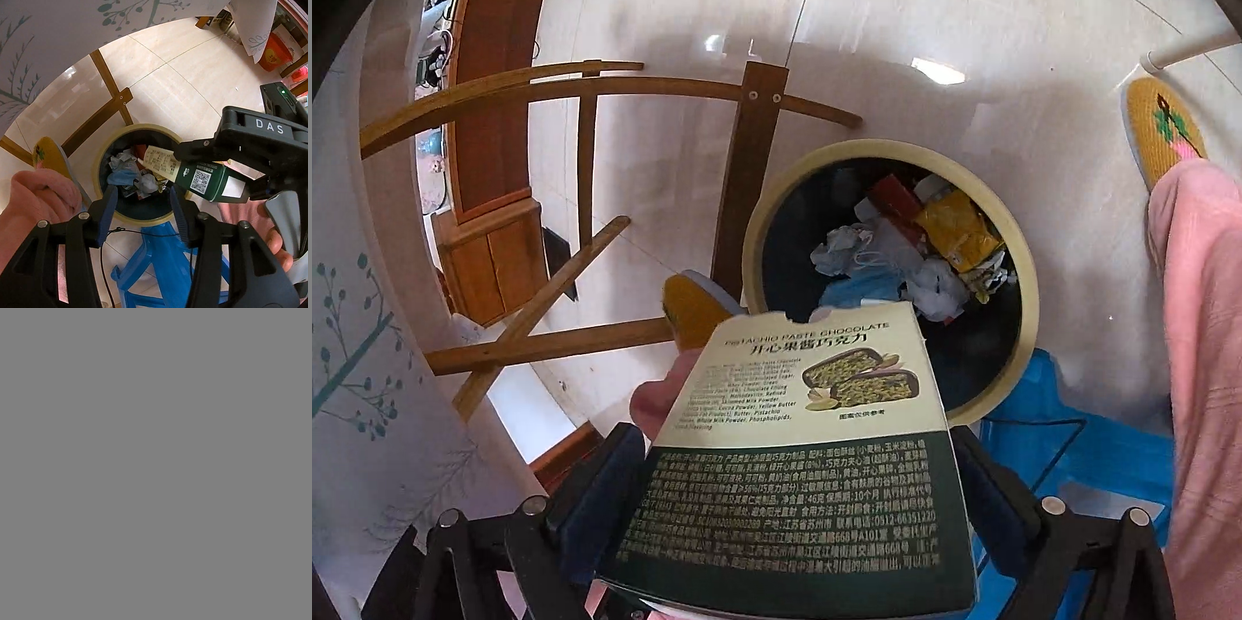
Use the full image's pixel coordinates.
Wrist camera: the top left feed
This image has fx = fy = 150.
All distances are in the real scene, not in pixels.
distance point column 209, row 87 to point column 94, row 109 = 0.613 meters.
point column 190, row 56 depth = 0.709 meters.
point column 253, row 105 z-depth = 0.744 meters.
